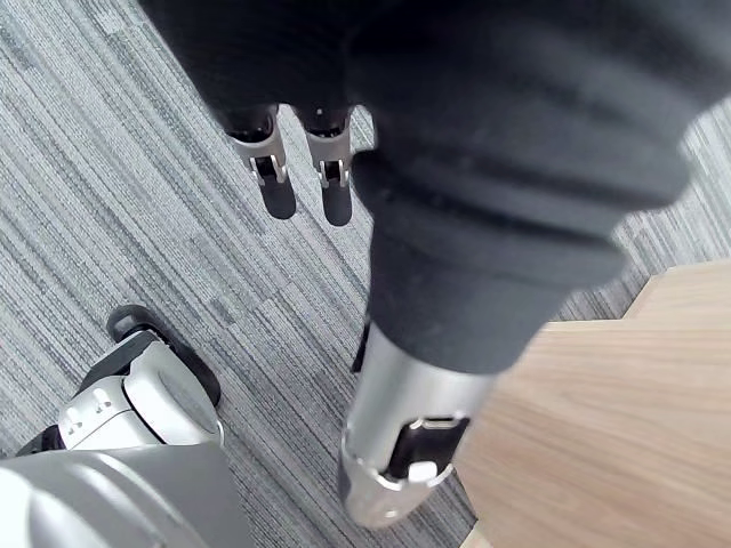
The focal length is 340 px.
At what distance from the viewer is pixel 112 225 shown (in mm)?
501

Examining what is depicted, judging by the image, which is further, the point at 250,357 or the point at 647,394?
the point at 250,357

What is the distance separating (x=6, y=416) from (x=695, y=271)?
1.38 m

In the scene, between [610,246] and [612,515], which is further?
[612,515]

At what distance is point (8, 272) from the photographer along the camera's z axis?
0.45 meters

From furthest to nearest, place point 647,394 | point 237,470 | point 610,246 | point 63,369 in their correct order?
point 237,470, point 63,369, point 647,394, point 610,246

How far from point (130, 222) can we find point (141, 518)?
18.55 inches

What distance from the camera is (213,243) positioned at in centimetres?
55.1

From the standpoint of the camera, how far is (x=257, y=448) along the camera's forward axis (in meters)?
0.54

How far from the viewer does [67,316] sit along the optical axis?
470 millimetres

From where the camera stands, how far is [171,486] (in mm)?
209

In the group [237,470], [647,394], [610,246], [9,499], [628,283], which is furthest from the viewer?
[628,283]

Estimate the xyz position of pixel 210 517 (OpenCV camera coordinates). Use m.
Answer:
(-0.106, 0.150, 0.222)

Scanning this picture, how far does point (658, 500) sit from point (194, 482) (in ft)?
1.20

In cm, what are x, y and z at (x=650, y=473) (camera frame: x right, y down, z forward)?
(22.6, 15.6, 28.6)

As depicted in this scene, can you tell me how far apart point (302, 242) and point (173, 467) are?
1.420ft

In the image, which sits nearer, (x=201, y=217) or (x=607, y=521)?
(x=607, y=521)

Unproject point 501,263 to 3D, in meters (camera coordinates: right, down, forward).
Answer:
(0.018, -0.003, 0.049)

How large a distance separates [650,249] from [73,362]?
1.39 metres

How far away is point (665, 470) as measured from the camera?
275mm

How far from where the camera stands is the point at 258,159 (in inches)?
5.67

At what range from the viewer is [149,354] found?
0.36 m

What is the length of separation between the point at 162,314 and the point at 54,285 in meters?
0.13
